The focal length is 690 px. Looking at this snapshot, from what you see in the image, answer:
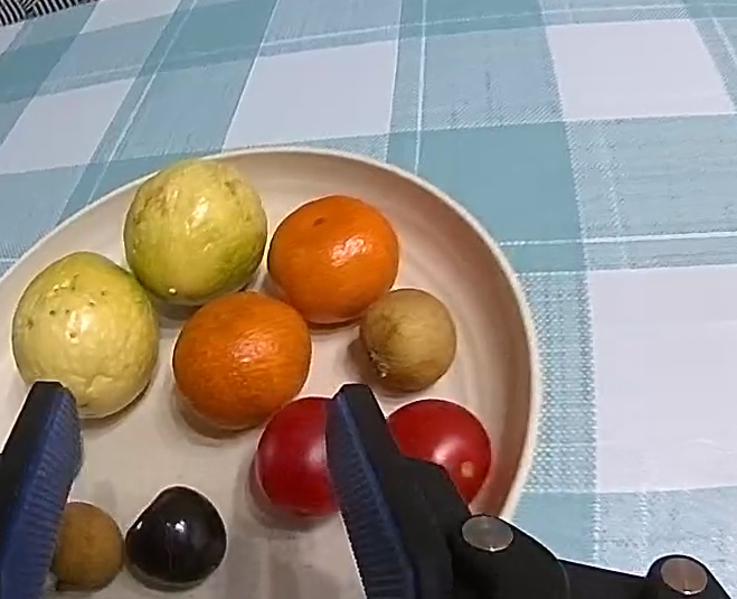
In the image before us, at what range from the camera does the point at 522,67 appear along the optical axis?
0.949 feet

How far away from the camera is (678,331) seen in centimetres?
19.8

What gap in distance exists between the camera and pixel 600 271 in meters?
0.217

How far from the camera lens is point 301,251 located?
20.1cm

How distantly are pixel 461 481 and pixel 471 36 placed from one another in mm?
229

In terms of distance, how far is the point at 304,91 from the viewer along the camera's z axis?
1.020 feet

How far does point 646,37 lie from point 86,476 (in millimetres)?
294

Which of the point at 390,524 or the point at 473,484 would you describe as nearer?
the point at 390,524

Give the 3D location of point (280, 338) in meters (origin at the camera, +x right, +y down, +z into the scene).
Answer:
(-0.024, 0.011, 0.185)

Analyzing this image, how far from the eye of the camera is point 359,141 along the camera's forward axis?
280mm

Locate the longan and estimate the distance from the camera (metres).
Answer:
[83,543], 0.163 metres

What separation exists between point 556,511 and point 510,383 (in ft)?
0.122

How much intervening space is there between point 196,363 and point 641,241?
150 millimetres

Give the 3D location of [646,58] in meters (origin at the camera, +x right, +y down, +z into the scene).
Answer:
(0.130, -0.101, 0.277)

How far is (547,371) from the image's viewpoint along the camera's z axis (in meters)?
0.200

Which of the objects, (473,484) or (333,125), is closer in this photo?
(473,484)

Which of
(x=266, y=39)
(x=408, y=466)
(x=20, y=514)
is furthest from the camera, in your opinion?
(x=266, y=39)

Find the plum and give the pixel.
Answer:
(176, 532)

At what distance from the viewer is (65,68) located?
381mm
